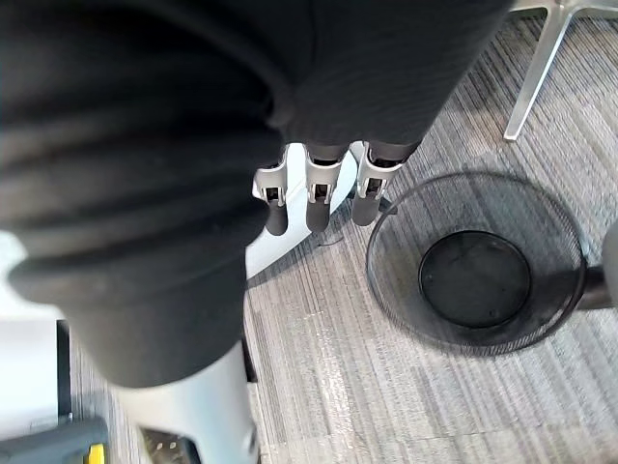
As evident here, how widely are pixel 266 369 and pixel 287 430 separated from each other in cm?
15.1

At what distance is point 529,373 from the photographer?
0.475 meters

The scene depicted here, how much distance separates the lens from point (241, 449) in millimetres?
75

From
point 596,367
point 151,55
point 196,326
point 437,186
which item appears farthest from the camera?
point 437,186

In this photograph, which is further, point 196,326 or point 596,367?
point 596,367

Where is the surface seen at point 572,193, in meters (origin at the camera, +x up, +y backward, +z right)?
(0.081, -0.472, 0.446)

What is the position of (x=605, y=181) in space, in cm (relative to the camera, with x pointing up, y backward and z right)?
(9.8, -44.8, 48.2)

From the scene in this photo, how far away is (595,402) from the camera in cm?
42.4

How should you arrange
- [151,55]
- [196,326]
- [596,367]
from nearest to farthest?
[151,55], [196,326], [596,367]

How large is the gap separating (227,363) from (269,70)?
6.1 cm

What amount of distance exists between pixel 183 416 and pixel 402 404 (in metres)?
0.635

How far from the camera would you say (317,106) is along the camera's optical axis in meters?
0.063

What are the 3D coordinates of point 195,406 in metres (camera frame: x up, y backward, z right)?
(-0.036, -0.064, -0.023)

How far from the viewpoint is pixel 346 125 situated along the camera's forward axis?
0.070m

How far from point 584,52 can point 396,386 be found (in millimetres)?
687

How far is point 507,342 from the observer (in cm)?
45.2

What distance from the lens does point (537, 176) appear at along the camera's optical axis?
501mm

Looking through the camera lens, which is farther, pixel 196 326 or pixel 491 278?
pixel 491 278

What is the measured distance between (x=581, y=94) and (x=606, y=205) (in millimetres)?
194

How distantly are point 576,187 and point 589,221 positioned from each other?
0.060m

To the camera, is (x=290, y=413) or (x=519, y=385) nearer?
(x=519, y=385)

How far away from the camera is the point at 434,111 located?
7.2cm

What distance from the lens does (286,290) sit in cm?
77.7
